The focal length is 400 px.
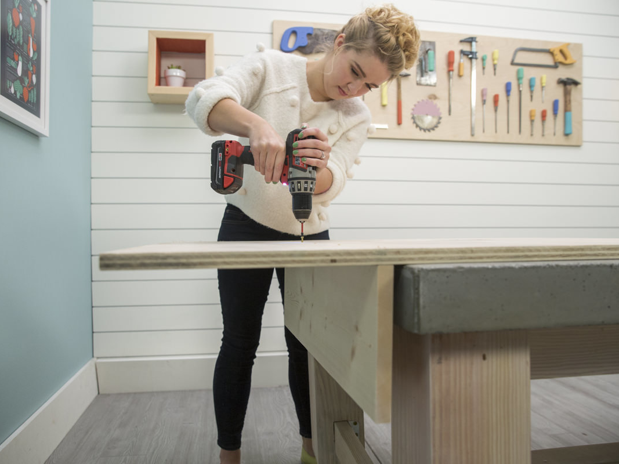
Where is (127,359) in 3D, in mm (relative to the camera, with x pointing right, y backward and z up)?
(-883, -1940, -619)

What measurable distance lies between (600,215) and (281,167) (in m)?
2.24

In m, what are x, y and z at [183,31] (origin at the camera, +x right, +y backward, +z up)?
(-0.61, -1.93, 0.97)

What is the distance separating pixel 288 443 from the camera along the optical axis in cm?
147

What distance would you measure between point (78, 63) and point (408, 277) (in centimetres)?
184

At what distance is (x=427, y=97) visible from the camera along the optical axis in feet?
6.99

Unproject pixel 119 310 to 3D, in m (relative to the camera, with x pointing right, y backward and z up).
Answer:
(-0.93, -1.95, -0.38)

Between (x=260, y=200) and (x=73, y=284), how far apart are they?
1060 millimetres

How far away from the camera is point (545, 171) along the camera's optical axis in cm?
228

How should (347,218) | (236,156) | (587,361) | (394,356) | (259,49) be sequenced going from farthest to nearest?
(347,218)
(259,49)
(236,156)
(587,361)
(394,356)

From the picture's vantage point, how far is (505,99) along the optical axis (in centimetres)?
220

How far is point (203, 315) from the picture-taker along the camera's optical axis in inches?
78.8

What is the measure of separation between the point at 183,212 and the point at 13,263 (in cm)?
86

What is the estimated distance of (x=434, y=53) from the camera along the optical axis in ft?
6.98

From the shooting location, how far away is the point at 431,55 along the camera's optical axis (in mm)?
2111

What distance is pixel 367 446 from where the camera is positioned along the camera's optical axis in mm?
1455

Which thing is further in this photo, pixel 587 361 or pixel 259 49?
pixel 259 49

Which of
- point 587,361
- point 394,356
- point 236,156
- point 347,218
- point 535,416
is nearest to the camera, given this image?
point 394,356

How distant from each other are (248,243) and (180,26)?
5.39ft

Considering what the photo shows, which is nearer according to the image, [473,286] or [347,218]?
[473,286]

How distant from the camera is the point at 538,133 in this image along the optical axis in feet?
7.34

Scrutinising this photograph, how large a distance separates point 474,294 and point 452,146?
5.96 ft

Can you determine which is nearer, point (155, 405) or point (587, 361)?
point (587, 361)
